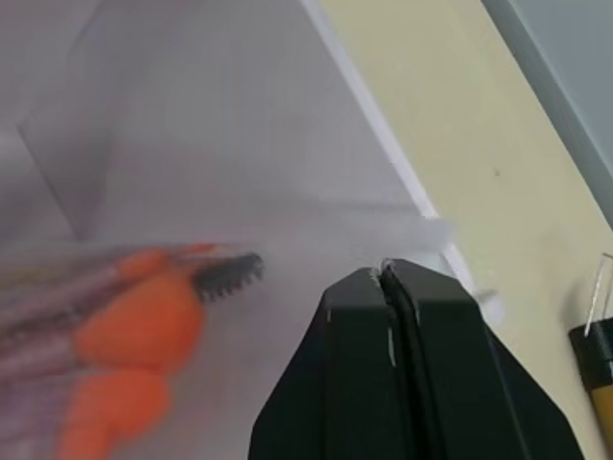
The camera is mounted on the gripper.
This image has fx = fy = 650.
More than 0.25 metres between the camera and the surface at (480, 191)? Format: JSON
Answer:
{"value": true}
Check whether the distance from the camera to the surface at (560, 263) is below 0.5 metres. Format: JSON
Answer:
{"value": true}
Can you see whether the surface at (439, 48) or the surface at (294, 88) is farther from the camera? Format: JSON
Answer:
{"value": "surface at (439, 48)"}
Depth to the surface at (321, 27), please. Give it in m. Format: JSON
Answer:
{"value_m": 0.133}
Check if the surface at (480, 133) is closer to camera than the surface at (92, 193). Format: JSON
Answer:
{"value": false}
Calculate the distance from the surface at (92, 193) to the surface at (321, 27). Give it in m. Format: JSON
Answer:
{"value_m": 0.102}
